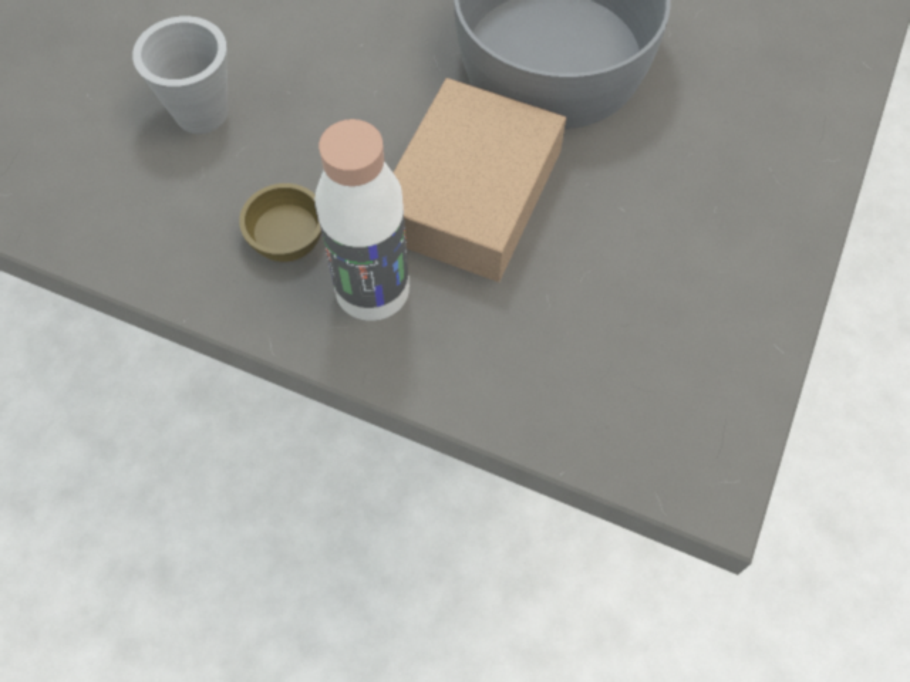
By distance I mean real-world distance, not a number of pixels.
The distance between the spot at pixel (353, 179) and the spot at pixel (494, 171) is 14 cm.
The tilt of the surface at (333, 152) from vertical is 90 degrees.
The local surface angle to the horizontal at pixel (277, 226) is 0 degrees.
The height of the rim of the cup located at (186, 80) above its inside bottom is 6 cm.
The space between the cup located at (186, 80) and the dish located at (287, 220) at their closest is 7 cm.
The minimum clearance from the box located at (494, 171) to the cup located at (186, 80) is 12 cm.
